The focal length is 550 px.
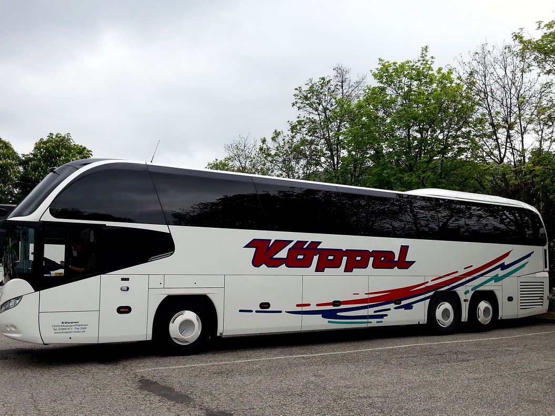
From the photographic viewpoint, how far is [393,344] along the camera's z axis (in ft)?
39.1

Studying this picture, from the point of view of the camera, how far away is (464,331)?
14627mm

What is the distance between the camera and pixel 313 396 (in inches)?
264

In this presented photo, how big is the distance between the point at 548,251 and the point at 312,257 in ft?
31.4

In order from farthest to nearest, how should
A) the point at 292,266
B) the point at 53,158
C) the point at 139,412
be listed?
the point at 53,158 > the point at 292,266 > the point at 139,412

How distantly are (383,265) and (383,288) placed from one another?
1.67 ft

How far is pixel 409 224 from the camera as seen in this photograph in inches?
524

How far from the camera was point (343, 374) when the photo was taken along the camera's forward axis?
8.19 m

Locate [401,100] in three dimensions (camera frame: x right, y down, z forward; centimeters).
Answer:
(630, -543, 2809)

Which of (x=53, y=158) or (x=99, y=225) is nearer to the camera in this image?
(x=99, y=225)

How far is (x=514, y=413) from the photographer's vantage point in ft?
20.0

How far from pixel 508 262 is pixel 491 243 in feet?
2.94

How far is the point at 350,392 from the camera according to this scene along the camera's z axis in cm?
695

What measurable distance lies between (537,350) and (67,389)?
8.59m

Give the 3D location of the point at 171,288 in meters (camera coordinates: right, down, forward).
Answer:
(-1.88, 1.43, 9.81)

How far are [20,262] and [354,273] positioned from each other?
678cm

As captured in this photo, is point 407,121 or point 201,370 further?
point 407,121

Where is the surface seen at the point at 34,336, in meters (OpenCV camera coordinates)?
(-3.76, 1.99, 8.51)

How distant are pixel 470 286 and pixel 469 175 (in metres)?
12.3

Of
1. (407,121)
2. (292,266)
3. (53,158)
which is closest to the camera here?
(292,266)

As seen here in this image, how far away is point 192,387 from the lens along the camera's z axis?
7.15m

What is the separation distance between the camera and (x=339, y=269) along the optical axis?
12.0 metres

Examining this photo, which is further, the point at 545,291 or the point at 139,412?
the point at 545,291
